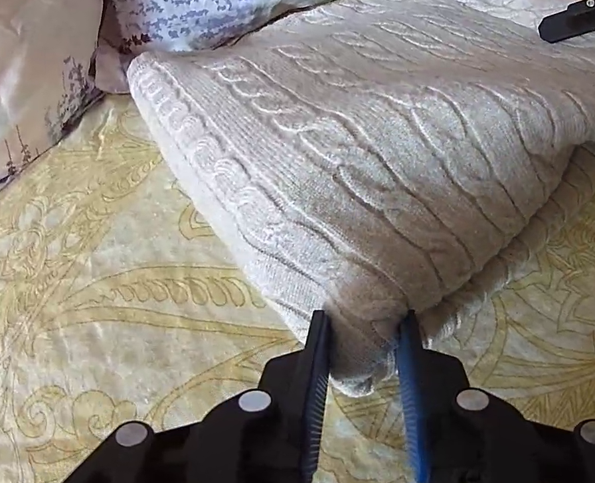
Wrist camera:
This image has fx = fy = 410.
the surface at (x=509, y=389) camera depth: 12.1 cm
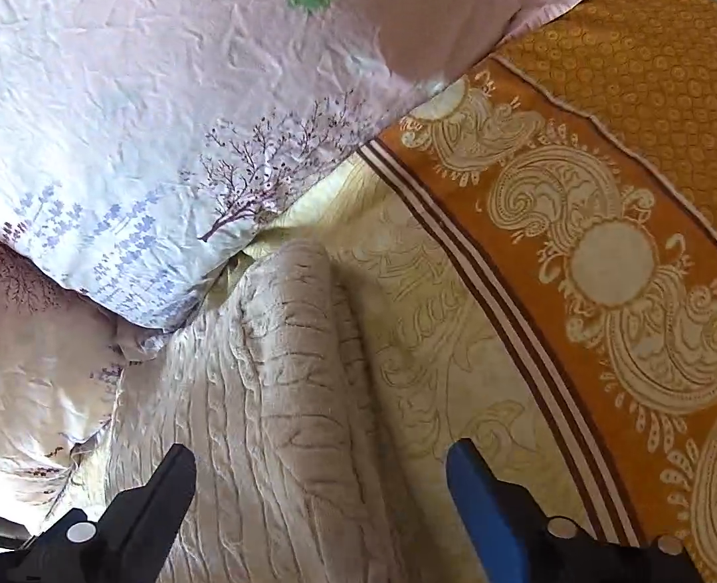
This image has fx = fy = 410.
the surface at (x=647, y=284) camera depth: 13.6 cm
